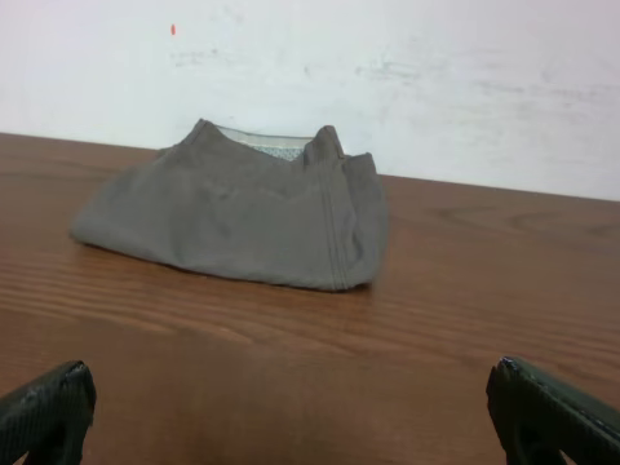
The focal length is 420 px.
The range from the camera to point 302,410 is 27.6 centimetres.
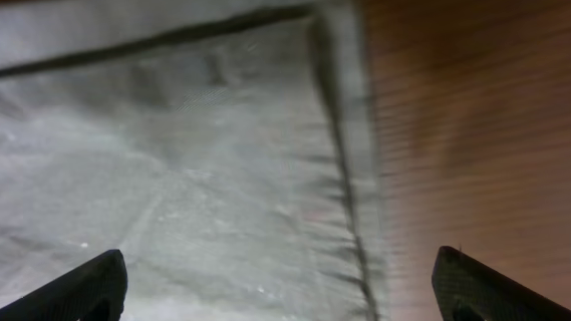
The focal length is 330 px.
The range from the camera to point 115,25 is 8.9 centimetres.
